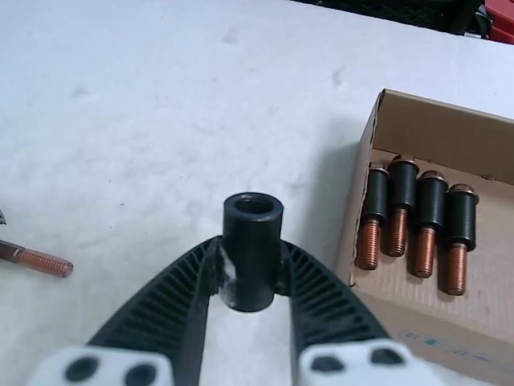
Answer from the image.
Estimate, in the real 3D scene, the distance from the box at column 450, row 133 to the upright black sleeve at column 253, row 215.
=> 18.7 cm
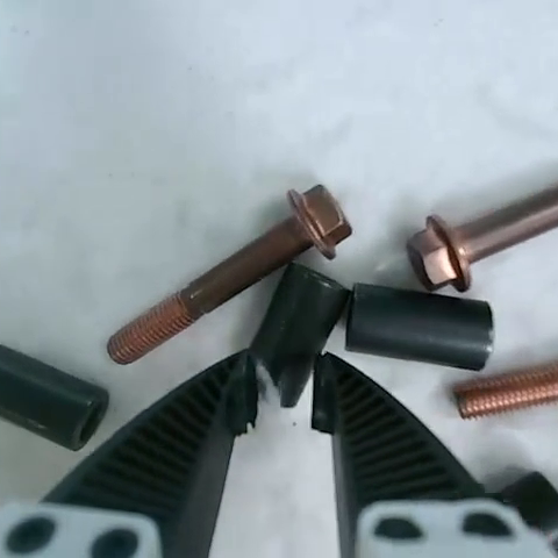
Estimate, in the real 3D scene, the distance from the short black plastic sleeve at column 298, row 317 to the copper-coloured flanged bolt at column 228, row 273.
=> 2.1 cm
